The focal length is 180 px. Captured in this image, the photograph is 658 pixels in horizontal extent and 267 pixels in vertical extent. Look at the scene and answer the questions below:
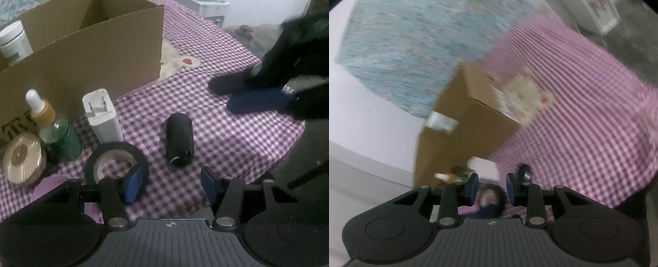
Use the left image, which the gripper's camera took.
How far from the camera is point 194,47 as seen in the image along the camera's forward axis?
0.999ft

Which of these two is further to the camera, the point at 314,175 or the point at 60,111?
the point at 314,175

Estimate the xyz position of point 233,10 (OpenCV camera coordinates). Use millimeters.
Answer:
(551, -1001, 1155)

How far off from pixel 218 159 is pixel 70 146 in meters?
0.154

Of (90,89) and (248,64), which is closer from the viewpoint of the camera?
(90,89)

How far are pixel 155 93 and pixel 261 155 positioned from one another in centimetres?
15.6

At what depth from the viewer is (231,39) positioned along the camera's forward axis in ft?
1.095

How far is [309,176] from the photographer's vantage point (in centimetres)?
50.6

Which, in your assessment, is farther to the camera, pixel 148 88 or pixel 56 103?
pixel 148 88

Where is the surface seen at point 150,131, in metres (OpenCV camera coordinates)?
(-0.016, -0.002, 0.207)

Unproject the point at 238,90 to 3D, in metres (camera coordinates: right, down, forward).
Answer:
(0.048, -0.028, 0.109)

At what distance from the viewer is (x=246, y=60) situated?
0.293 metres

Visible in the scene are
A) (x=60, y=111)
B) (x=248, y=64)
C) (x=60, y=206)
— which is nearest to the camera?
(x=60, y=206)

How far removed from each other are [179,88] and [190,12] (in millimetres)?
292

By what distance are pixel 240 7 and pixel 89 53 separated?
61.23 inches

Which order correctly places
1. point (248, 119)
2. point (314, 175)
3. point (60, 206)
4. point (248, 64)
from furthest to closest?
point (314, 175) > point (248, 64) > point (248, 119) > point (60, 206)

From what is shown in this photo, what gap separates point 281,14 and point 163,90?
7.006ft

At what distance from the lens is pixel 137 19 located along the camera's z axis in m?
0.156

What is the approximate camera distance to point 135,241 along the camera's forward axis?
0.053 m

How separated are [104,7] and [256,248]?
1.277 feet

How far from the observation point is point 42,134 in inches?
5.37

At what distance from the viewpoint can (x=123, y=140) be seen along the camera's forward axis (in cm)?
20.0

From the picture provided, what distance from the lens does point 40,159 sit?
0.141 m
